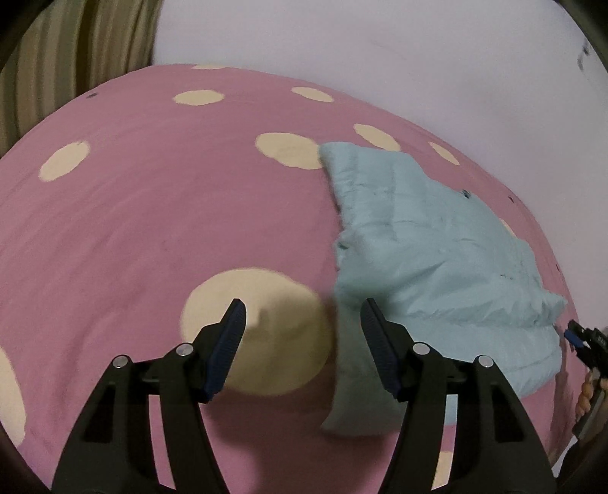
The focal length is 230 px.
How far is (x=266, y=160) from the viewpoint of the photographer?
1.005ft

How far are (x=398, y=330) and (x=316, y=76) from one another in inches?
30.74

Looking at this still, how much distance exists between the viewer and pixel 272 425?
117 mm

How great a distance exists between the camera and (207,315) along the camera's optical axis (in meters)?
0.161

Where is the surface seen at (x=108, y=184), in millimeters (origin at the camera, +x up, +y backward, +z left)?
(75, -198, 233)

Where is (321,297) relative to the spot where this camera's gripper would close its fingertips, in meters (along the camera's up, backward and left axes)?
(-0.007, -0.064, -0.014)

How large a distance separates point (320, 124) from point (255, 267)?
1.185 ft

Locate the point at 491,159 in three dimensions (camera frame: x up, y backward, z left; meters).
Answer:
(0.343, -0.652, -0.727)

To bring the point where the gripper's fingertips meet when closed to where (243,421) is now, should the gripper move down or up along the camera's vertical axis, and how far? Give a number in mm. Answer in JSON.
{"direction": "down", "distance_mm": 73}

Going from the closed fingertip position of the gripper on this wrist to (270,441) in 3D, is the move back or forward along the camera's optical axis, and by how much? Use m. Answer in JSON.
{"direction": "back", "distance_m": 0.021}

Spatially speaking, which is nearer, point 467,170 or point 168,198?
point 168,198

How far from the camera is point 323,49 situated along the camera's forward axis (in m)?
0.531

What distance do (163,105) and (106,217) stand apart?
0.999 feet

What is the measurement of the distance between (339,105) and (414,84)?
29.3 cm

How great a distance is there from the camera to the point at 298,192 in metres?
0.284

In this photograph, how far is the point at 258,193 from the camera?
262 millimetres

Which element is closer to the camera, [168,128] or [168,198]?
[168,198]

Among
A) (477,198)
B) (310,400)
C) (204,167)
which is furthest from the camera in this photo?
(477,198)

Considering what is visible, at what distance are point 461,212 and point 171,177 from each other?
42.3 centimetres

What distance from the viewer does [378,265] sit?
190 millimetres

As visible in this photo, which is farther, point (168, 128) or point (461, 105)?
point (461, 105)

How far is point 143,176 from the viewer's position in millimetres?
224

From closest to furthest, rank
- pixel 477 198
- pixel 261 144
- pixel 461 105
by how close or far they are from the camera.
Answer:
pixel 261 144
pixel 477 198
pixel 461 105

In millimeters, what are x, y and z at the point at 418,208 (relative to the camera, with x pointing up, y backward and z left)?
(50, -276, -146)

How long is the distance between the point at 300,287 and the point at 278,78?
27.09 inches

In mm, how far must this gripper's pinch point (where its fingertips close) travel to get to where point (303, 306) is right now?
54

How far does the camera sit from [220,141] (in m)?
0.307
